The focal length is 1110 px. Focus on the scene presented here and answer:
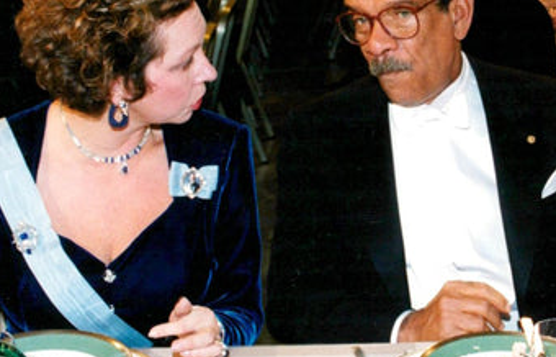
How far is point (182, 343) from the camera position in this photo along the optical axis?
5.65 ft

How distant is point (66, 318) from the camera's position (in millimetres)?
2105

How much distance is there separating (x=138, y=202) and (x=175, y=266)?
0.47ft

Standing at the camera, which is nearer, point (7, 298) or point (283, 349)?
point (283, 349)

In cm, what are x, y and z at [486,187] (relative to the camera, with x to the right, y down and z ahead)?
(45, 2, 239)

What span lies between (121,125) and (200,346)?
57cm

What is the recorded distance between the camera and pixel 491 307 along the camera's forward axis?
1.94 m

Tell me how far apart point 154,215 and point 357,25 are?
575mm

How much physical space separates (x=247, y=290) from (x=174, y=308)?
0.22m

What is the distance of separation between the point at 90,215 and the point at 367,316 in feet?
1.96

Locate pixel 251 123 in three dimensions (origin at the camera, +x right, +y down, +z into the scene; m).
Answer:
(-0.14, -0.30, 6.10)

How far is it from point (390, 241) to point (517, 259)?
28cm

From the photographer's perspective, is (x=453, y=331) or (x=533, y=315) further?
(x=533, y=315)

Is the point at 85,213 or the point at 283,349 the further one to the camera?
the point at 85,213

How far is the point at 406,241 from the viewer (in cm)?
240

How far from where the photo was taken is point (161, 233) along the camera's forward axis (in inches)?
85.3

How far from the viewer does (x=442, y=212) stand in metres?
2.39

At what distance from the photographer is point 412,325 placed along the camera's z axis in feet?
6.98

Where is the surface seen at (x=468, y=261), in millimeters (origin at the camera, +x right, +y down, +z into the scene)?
(409, 179, 2386)

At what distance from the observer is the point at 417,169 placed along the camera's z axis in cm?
241

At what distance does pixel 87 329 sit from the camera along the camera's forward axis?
212 cm
